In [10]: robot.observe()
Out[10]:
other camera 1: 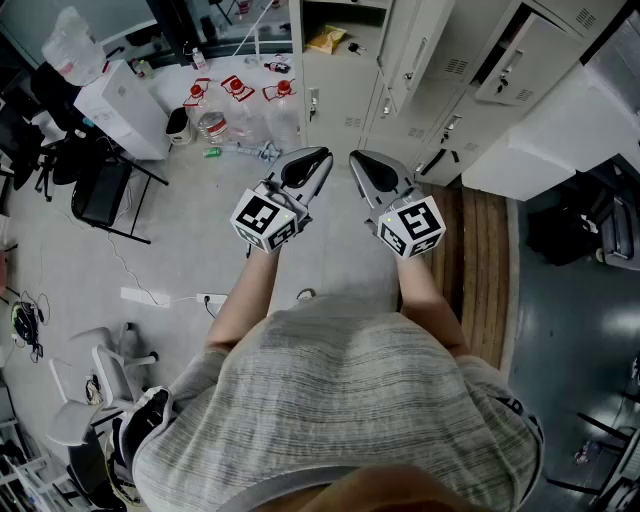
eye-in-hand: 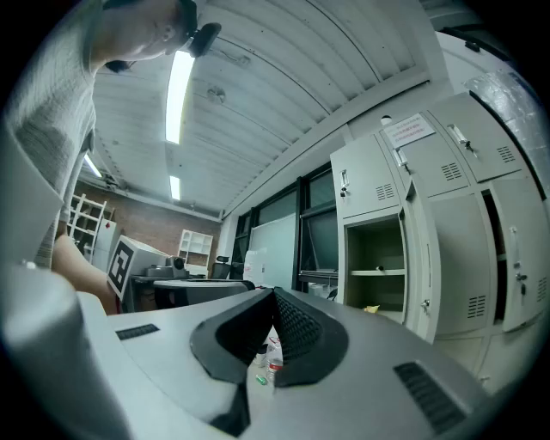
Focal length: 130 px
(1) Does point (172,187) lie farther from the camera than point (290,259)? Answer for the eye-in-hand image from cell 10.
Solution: Yes
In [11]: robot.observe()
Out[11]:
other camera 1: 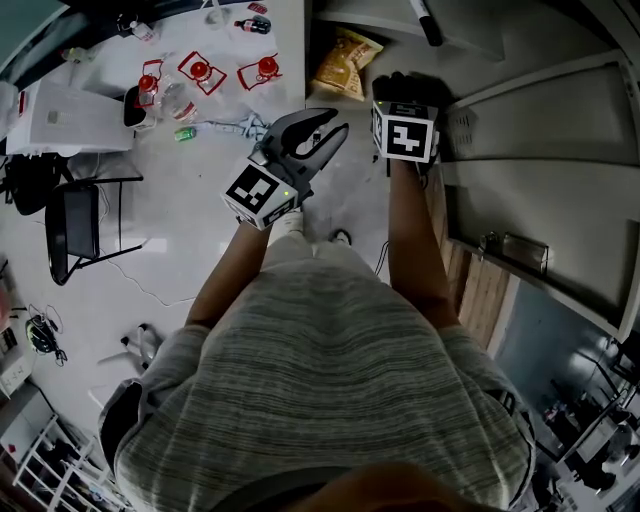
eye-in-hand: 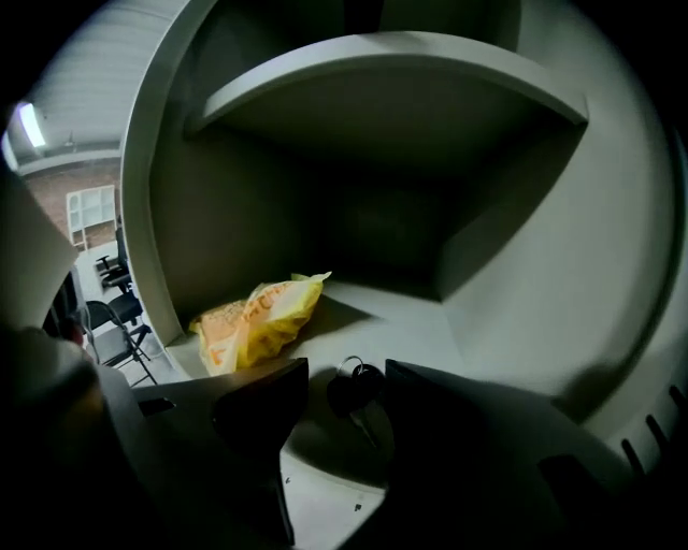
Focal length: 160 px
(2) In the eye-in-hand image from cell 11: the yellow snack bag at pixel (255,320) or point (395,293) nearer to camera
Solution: The yellow snack bag at pixel (255,320)
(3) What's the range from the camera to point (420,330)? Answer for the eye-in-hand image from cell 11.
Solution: 0.18 meters
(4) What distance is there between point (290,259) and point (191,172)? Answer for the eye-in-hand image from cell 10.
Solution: 2.68 meters
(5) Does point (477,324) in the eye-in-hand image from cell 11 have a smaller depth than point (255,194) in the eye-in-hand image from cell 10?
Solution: Yes
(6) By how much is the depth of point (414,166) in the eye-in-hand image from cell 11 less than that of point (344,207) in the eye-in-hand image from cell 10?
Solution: 0.38 meters
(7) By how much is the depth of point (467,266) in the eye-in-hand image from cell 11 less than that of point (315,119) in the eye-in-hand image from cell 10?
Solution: 1.27 meters
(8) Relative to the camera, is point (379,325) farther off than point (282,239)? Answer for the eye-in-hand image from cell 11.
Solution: No
